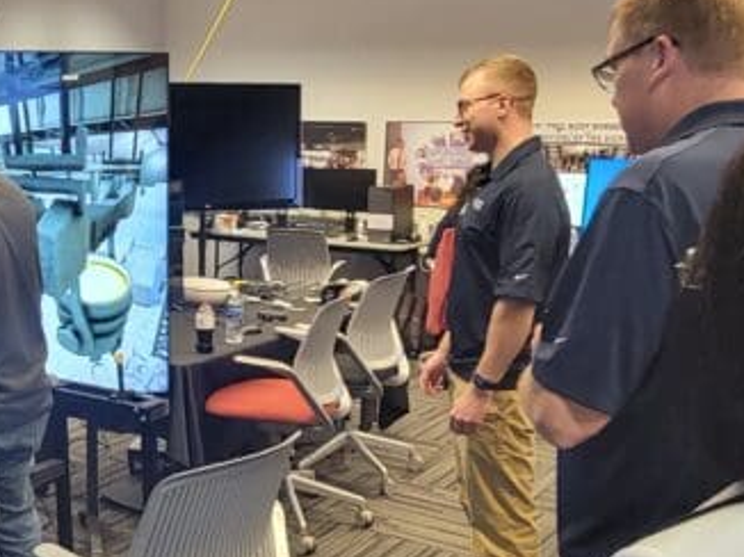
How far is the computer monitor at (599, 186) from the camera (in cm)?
525.8
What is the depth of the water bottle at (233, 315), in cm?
388.5
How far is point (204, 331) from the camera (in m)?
3.584
